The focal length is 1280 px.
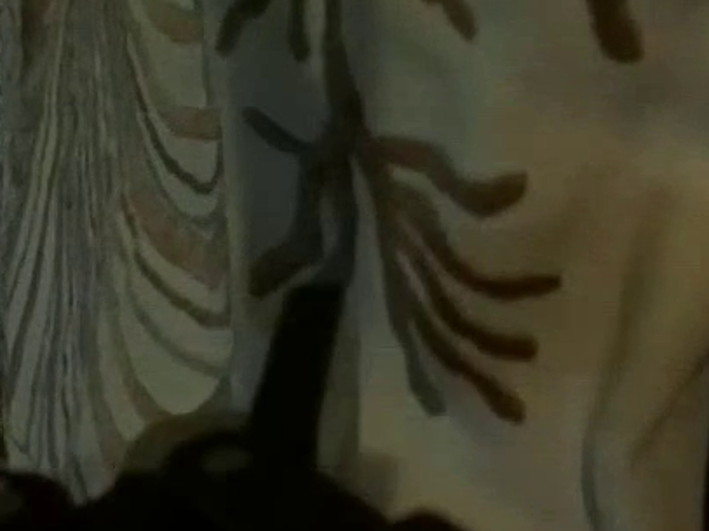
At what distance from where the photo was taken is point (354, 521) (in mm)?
103

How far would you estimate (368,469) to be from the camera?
153 mm

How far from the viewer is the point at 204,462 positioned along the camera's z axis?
117 mm

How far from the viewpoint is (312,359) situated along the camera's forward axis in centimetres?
13.9
